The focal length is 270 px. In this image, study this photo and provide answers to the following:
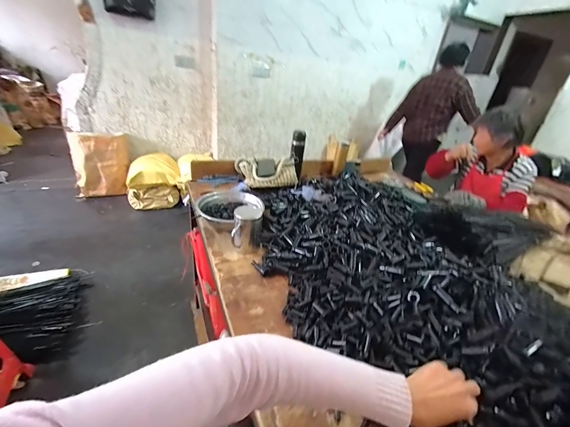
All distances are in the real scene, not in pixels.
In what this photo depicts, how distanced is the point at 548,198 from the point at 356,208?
5.355ft

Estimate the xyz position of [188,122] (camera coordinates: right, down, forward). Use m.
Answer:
(-0.936, -0.885, 2.640)

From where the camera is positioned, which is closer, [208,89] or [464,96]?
[464,96]

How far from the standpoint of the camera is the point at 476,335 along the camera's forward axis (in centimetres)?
52.3

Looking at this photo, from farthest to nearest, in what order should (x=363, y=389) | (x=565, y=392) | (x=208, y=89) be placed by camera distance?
1. (x=208, y=89)
2. (x=565, y=392)
3. (x=363, y=389)

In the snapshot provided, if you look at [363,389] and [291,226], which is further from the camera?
[291,226]

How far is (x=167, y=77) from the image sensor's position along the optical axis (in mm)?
2403

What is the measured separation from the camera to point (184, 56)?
2.264m

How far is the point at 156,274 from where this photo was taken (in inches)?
63.72

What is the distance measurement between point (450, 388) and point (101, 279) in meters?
1.715

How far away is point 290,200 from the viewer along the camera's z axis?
1034 millimetres

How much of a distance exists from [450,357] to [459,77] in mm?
2198

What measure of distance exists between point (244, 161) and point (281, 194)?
259 millimetres

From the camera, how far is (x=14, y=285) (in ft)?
4.667

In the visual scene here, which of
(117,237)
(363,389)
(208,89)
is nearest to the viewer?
(363,389)

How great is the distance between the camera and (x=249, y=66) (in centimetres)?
233.7

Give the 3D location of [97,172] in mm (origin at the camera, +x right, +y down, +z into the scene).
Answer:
(-1642, -356, 2384)

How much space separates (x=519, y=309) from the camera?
0.564m

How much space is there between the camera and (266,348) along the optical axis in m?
0.329

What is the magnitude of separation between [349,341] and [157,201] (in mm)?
2114

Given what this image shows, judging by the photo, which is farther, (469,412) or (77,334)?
(77,334)

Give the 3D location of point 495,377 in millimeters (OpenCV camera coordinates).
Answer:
(367, 287, 475)

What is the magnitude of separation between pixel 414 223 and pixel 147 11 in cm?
253.3
